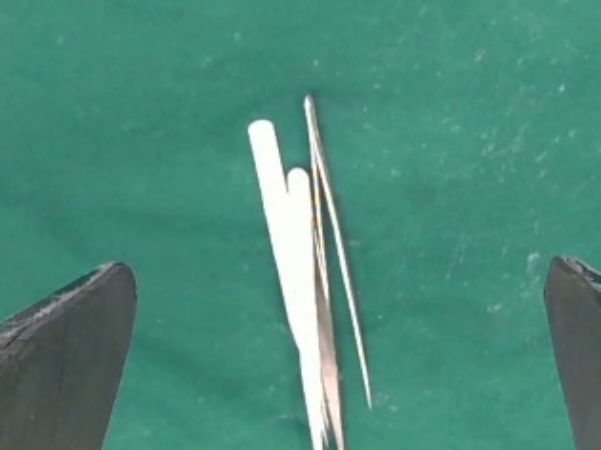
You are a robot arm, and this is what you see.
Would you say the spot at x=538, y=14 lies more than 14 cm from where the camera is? Yep
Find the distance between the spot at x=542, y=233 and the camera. 29.7 cm
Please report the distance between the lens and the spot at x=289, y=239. 30.1 cm
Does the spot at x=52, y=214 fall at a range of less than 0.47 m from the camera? Yep
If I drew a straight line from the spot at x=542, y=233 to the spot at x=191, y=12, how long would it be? 16.5 cm
